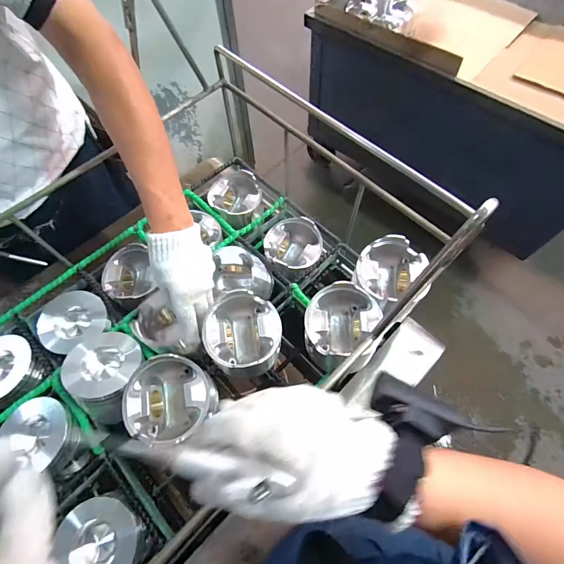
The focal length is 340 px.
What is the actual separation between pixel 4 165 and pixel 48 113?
118 millimetres

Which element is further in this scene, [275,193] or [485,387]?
[485,387]

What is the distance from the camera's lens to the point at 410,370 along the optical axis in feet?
2.040

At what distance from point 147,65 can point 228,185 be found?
64.5cm

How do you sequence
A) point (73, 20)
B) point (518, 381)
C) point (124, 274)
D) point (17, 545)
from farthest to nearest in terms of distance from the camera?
point (518, 381) → point (124, 274) → point (73, 20) → point (17, 545)

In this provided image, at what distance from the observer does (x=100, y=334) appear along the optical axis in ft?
1.960

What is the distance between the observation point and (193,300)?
1.600ft

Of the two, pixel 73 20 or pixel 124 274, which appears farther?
pixel 124 274

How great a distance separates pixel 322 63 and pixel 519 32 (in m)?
0.722

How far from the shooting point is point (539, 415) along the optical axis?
1242mm

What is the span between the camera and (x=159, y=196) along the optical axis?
1.450 feet

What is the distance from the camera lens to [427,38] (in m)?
1.259

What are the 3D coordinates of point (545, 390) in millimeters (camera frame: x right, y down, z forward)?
(992, 408, 1267)

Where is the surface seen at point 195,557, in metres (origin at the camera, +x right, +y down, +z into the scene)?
(-0.129, 0.409, 0.498)

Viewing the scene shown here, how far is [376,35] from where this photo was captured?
1115 millimetres

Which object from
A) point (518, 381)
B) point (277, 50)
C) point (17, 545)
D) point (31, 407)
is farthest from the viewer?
point (277, 50)

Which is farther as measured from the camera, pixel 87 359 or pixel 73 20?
pixel 87 359

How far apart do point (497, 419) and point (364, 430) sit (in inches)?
54.07

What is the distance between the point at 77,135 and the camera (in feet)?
2.006

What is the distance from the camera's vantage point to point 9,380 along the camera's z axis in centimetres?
55.0

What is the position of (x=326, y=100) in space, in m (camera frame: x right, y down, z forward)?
(0.182, -0.745, 1.377)

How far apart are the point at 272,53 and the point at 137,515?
2.733m

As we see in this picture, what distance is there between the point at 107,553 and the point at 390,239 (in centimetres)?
60.3
